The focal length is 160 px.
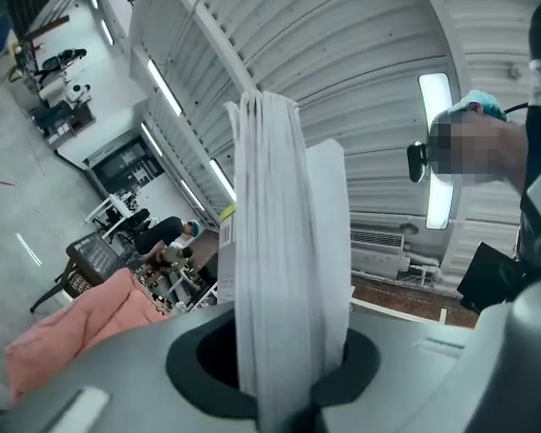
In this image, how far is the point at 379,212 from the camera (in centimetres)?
177.2

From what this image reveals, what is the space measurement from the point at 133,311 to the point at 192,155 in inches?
160.63

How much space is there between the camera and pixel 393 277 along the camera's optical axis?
180.8 centimetres

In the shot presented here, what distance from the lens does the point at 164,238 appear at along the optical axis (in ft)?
6.205

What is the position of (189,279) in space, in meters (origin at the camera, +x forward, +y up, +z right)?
(3.309, -1.463, -1.887)

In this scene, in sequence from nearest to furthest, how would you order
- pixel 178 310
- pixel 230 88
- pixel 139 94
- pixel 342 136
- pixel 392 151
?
1. pixel 392 151
2. pixel 342 136
3. pixel 230 88
4. pixel 178 310
5. pixel 139 94

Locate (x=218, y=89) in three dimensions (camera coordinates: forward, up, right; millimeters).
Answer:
(1953, 1900, -761)

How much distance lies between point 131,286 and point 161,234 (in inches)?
56.60

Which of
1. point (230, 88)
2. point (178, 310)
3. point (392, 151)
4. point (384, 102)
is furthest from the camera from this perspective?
point (178, 310)

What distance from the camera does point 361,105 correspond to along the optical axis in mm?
1174

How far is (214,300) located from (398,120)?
3274 millimetres

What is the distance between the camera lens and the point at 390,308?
1606 millimetres

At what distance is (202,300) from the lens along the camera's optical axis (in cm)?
233.3

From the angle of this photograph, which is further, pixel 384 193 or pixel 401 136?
pixel 384 193

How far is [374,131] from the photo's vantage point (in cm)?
125.4

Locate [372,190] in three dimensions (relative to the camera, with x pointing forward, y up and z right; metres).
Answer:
(1.658, 0.307, 1.181)

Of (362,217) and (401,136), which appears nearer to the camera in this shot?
(401,136)

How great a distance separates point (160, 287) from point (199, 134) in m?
3.666

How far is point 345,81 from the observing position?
3.632 feet

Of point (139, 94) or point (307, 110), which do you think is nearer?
point (307, 110)

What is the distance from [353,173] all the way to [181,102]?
11.224ft

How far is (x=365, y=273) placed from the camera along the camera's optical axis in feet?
6.900

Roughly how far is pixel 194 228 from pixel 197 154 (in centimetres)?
193.6
